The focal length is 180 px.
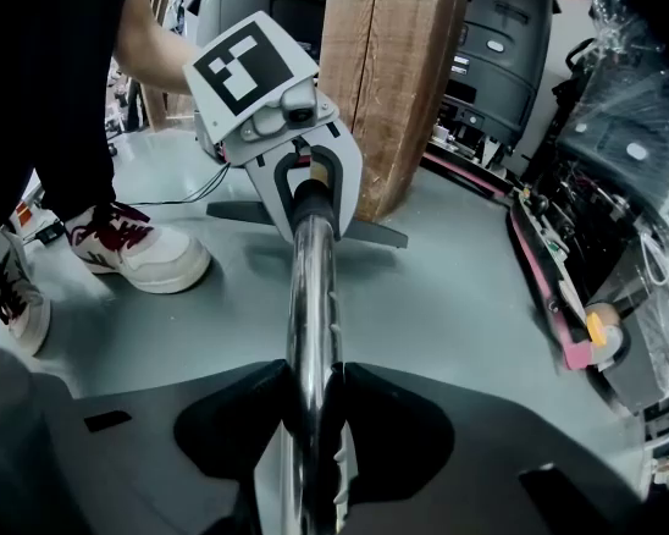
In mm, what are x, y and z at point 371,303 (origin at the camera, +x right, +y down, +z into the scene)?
(50, 48, 241)

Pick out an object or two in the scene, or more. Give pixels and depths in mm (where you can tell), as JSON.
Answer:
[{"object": "wooden post", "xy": [393, 67]}, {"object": "floor nozzle", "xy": [371, 235], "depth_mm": 225}]

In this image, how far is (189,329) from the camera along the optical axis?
17.4 centimetres

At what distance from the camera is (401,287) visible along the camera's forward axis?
26.5 cm

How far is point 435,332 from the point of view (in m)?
0.23

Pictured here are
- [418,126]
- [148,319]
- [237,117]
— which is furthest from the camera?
[418,126]

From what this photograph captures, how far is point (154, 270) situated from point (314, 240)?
0.21 m

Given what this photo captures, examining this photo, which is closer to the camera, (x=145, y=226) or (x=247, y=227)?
(x=145, y=226)

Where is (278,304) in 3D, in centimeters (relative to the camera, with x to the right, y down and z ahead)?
(-6.8, 4.6, 21.8)

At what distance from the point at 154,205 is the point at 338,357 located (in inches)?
20.30

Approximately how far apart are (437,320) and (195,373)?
309 millimetres

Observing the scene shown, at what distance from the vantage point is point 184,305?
190 mm

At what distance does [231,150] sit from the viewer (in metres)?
0.13

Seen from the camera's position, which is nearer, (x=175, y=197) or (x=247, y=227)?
(x=247, y=227)

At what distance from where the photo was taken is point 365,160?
25.6 centimetres

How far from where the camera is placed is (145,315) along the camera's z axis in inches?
6.58

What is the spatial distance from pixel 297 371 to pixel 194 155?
31.01 inches

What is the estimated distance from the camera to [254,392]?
6.6 cm
